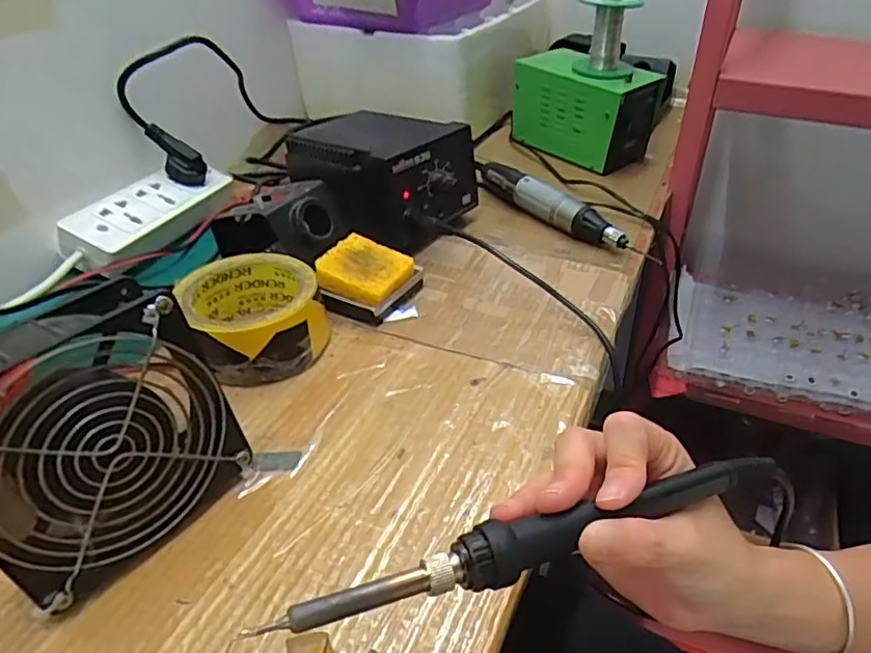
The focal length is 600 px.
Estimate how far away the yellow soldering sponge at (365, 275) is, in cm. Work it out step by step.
Edge pixels: (322, 255), (398, 288)
Actual span ≈ 6.6 cm
Span in pixels = √((398 − 322)² + (288 − 255)²) = 83 px
Depth = focal length × actual span ÷ span in pixels = 600 × 6.6 ÷ 83 = 47.7 cm
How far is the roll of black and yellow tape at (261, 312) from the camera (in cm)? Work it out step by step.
Edge pixels: (184, 320), (316, 276)
Actual span ≈ 10.1 cm
Span in pixels = √((316 − 184)² + (320 − 276)²) = 139 px
Depth = focal length × actual span ÷ span in pixels = 600 × 10.1 ÷ 139 = 43.6 cm
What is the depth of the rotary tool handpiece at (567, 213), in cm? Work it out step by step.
Edge pixels: (477, 167), (659, 262)
Actual span ≈ 20.6 cm
Span in pixels = √((659 − 477)² + (262 − 167)²) = 205 px
Depth = focal length × actual span ÷ span in pixels = 600 × 20.6 ÷ 205 = 60.3 cm
